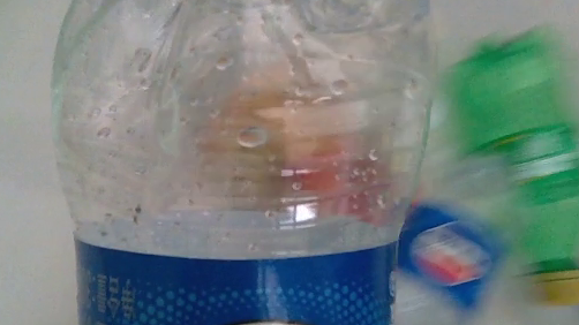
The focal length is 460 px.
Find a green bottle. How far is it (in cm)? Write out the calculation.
Position in the image: (508, 91)
Endpoints: (496, 43), (565, 302)
Size in the image = √((565 - 496)² + (302 - 43)²) = 268 px
Physical size ≈ 15.2 cm
Distance = focal length · physical size / size in the image = 460 · 15.2 / 268 = 26.1 cm
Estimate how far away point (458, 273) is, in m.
0.193
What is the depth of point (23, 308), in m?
0.187
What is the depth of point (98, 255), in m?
0.061
